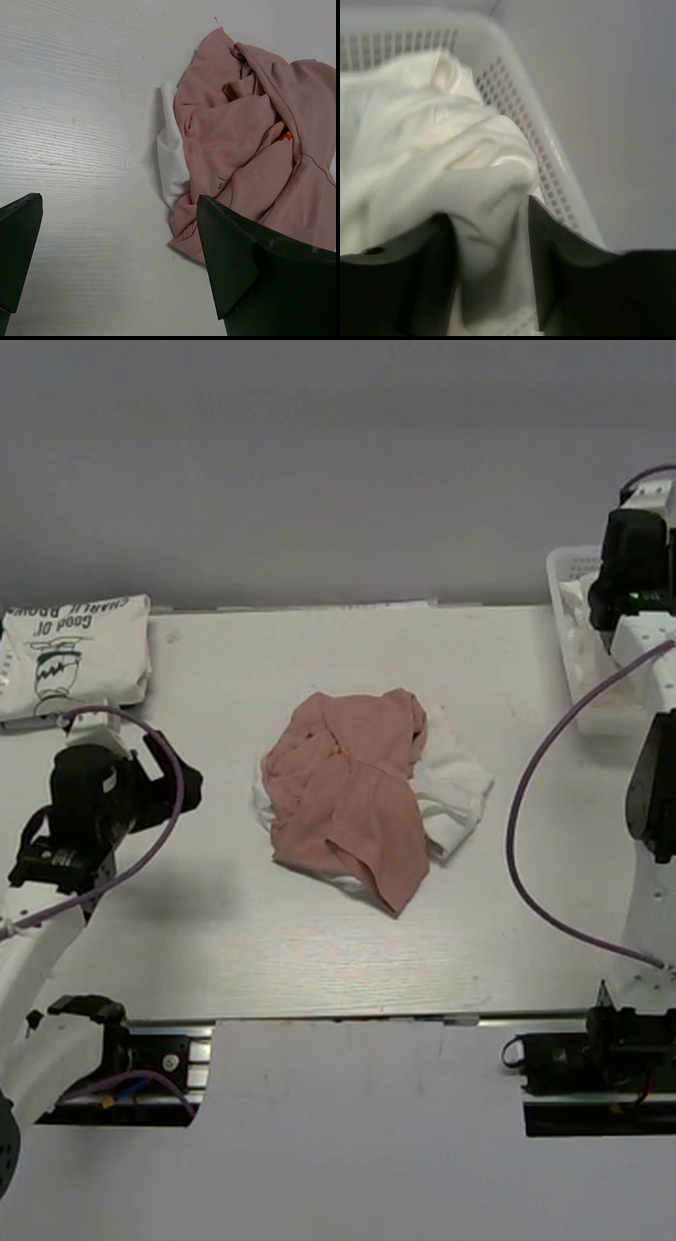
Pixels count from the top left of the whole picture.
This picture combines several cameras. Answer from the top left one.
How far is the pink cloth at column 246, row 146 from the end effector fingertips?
Looks like 206 millimeters.
